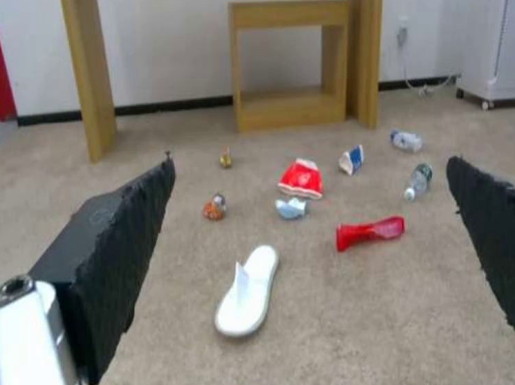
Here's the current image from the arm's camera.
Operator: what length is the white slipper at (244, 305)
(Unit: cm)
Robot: 24 cm
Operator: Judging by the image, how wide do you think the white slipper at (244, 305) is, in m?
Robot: 0.09 m
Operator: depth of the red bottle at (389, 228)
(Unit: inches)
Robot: 37 in
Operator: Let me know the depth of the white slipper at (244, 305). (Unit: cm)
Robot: 72 cm
